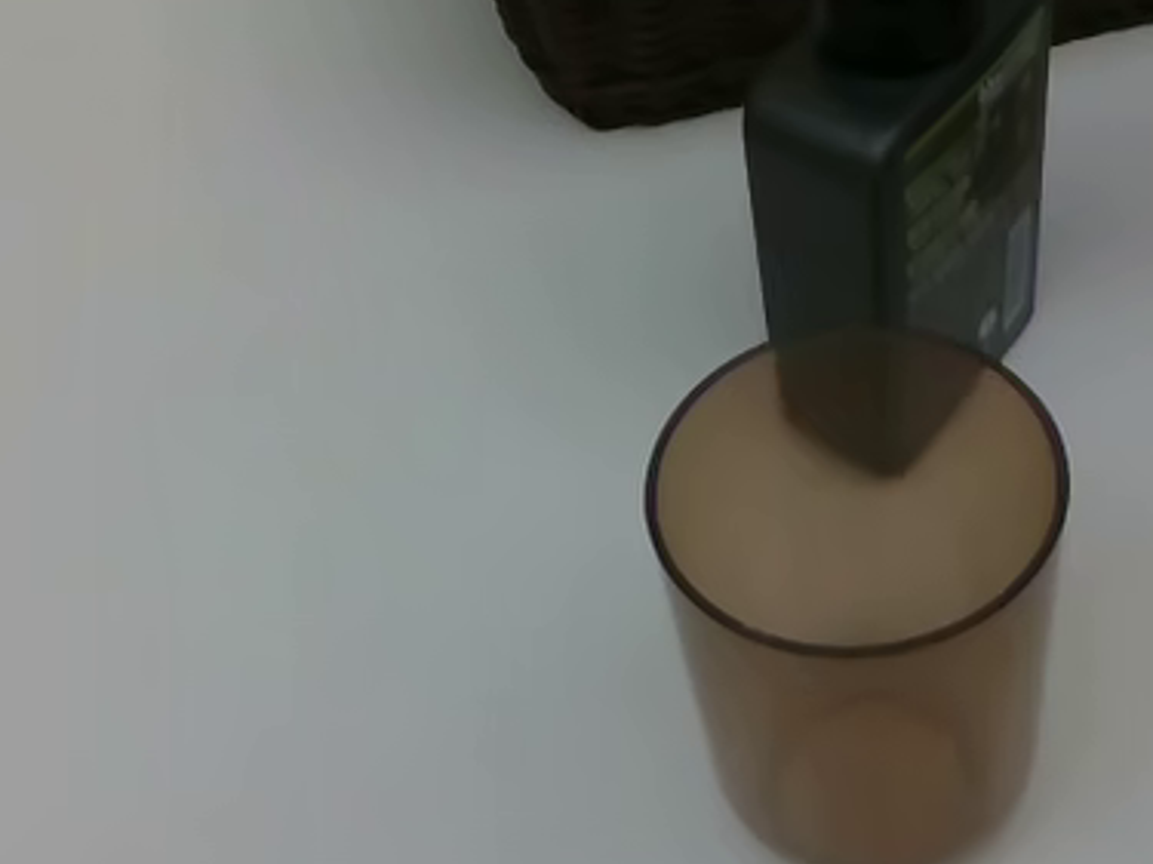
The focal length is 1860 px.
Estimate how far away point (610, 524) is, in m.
0.44
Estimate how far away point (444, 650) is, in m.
0.43
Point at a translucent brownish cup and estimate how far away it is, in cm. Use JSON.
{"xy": [859, 542], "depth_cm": 37.5}
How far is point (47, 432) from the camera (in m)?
0.48
